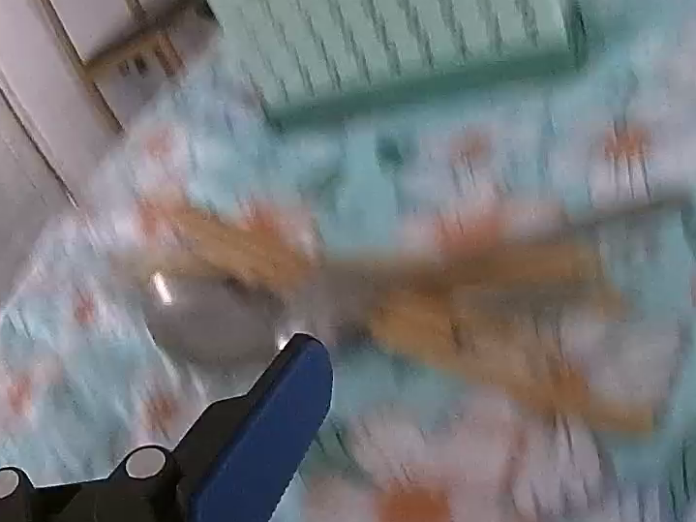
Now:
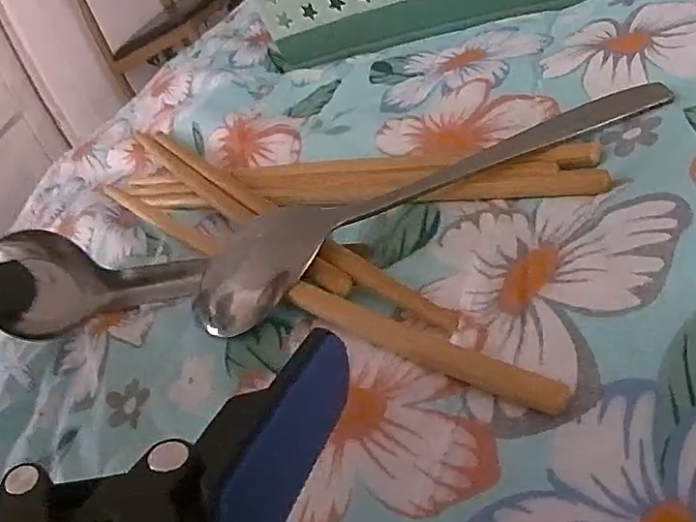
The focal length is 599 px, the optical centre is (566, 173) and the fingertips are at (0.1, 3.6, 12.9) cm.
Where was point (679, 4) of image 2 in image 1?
[671, 101]
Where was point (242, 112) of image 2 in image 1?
[254, 192]
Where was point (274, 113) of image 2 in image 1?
[287, 197]
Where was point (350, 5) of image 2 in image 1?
[350, 83]
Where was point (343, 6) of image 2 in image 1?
[342, 84]
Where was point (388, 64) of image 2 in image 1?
[393, 147]
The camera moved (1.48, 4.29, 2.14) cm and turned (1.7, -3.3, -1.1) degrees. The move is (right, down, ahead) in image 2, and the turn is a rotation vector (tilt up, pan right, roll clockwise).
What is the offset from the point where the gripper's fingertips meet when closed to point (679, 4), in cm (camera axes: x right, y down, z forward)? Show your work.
Match in image 1: (671, 101)
Lens distortion: small
Corrected for the turn = (671, 101) rotated by (-1.7, 3.3, 1.1) degrees = (708, 121)
Parallax in y = 121 - 4 = 117 px
Pixels from centre = 121 - 173 = -52 px
Depth = (focal length · move down - pixels from centre · move ahead) / parallax = (599 · 4.29 - (-52) · 2.14) / 117 = (2569.71 - (-111.28)) / 117 = 2680.99 / 117 = 22.9 cm
Right of the camera ≈ 4.5 cm
Down from the camera ≈ -6.7 cm
From the fingertips = (right, down, depth) - fingertips = (4.5, -6.7, 22.9) - (0.1, 3.6, 12.9) = (4.4, -10.3, 10.0) cm
If I closed now, would that point be between the fingertips? no
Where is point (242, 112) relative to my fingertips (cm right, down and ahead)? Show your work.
Match in image 1: (254, 192)
Lens distortion: too large to triangulate
Depth ≈ 25.6 cm
Right of the camera ≈ -15.5 cm
Down from the camera ≈ -2.9 cm
From the fingertips = (right, down, depth) - fingertips = (-15.5, -2.9, 25.6) - (0.1, 3.6, 12.9) = (-15.6, -6.5, 12.7) cm
If I closed now, would that point be between the fingertips? no
